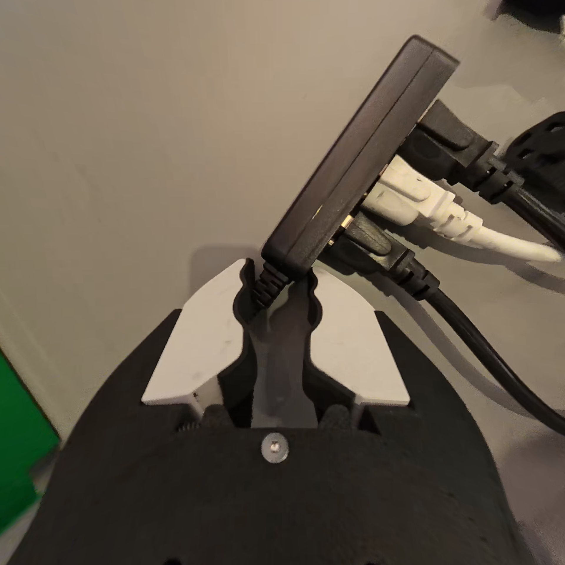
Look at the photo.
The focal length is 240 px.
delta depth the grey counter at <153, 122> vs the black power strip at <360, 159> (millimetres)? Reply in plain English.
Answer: The gap is 44 mm.
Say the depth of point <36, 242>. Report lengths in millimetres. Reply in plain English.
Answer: Point <36, 242> sits about 155 mm away.
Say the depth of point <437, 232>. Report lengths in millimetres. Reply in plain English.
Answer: Roughly 121 mm from the viewpoint.
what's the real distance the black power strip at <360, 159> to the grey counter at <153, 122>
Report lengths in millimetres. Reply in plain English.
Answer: Around 129 mm, point to point.
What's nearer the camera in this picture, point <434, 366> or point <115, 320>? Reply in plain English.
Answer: Point <434, 366> is nearer.
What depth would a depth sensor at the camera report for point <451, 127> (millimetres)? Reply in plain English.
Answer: Somewhere near 104 mm.
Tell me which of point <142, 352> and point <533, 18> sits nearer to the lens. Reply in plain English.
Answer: The closer one is point <142, 352>.
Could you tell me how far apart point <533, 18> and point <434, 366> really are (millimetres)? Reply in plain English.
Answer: That's roughly 202 mm.
